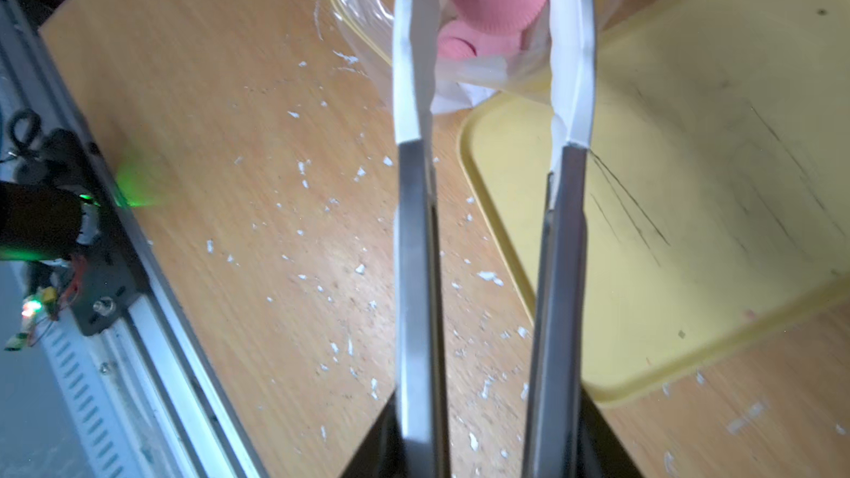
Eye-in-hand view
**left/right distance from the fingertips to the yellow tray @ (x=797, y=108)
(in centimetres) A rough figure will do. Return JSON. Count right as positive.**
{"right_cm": 22}

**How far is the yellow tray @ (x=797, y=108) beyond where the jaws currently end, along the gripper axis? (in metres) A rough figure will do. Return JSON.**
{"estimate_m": 0.19}

